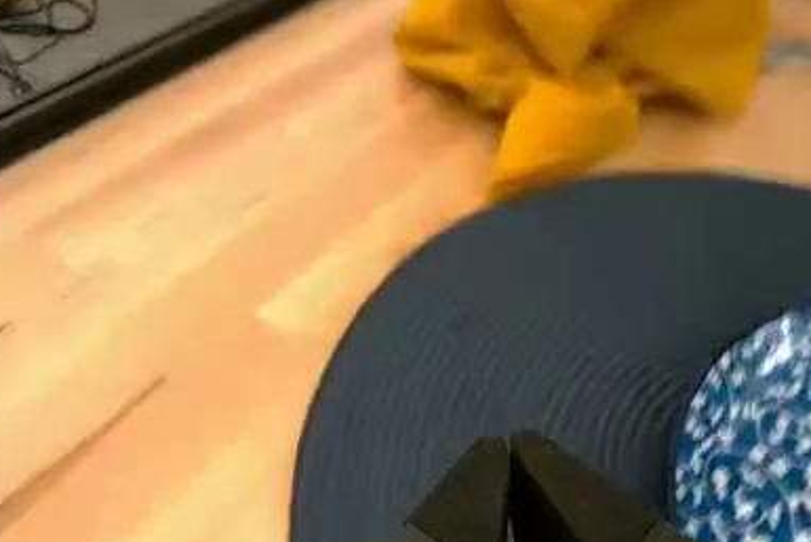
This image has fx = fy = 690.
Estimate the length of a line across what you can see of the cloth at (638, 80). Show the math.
True size ≈ 19.6 cm
Edge pixels: (430, 80), (755, 80)
Apparent size = 755 - 430 = 325 px
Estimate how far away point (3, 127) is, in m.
0.36
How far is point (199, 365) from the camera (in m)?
0.29
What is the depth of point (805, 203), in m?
0.37
